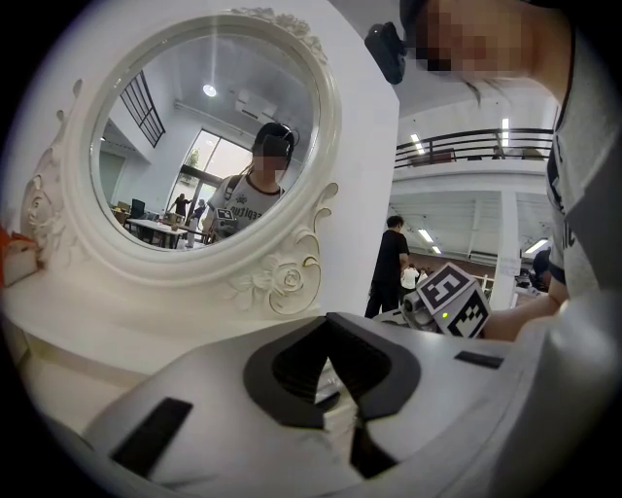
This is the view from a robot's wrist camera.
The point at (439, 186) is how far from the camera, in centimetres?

Roughly 240.8 centimetres.

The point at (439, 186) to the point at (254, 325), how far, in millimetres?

Roughly 3743 millimetres.

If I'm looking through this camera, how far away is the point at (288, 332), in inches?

Roughly 3.2 inches.

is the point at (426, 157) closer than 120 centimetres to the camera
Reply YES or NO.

NO.

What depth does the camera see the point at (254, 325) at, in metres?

Roughly 0.246 metres.

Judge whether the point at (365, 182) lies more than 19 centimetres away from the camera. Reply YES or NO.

YES.

